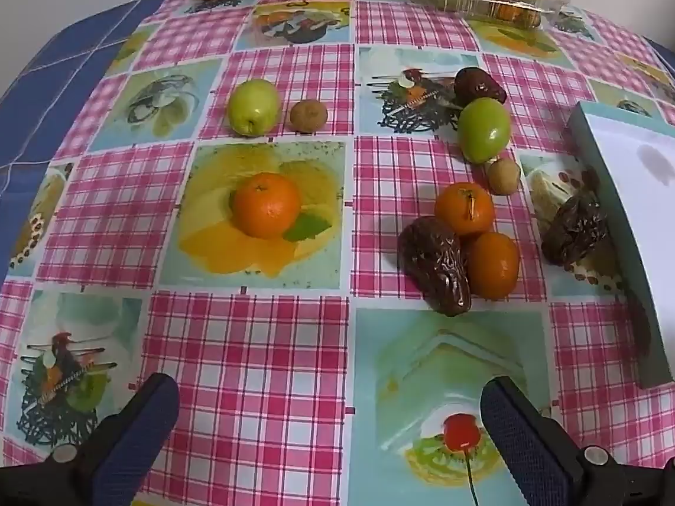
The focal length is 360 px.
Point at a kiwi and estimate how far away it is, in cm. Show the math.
Pixel: (310, 116)
Edge pixels: (286, 116), (328, 116)
Apparent size = 328 - 286 = 42 px
True size ≈ 2.9 cm
Distance from the camera = focal length × true size / apparent size = 360 × 2.9 / 42 = 24.9 cm
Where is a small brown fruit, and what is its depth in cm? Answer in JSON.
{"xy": [503, 175], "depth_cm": 20.6}
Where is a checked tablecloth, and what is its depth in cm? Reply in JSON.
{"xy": [250, 374], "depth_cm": 18.2}
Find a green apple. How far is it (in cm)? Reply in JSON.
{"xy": [484, 129], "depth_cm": 21.0}
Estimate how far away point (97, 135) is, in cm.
27.4
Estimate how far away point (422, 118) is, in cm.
25.2
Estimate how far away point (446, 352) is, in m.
0.181
